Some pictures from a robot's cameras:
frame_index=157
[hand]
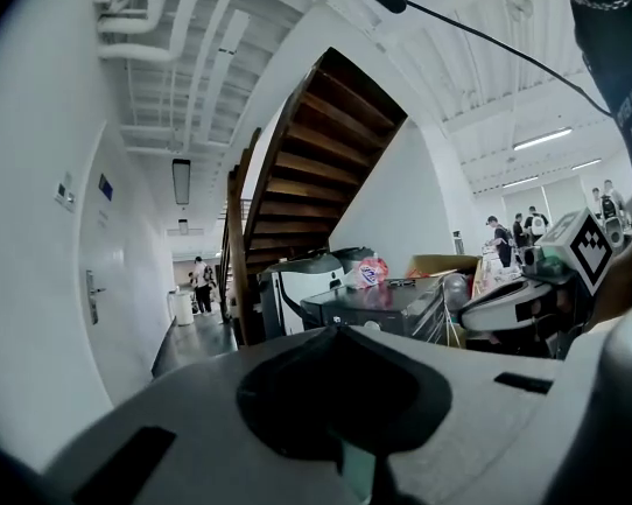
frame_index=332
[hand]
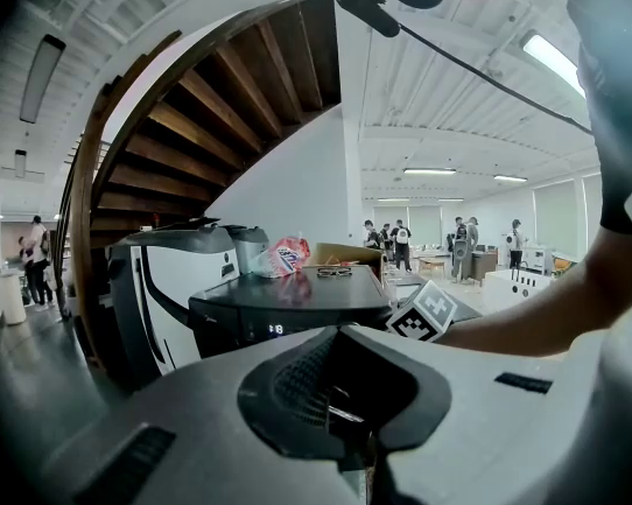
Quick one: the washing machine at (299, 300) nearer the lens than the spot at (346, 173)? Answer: yes
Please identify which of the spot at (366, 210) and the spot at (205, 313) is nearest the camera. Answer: the spot at (205, 313)
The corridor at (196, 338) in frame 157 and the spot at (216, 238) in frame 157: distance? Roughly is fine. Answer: 8 feet
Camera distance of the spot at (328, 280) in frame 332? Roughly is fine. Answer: 2 feet
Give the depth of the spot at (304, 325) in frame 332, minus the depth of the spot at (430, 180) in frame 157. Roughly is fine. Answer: -4 feet
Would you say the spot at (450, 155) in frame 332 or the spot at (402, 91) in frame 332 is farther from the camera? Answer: the spot at (450, 155) in frame 332
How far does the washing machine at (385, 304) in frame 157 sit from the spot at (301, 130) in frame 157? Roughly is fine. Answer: 5 feet
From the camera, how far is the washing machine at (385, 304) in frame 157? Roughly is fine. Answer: 2 feet
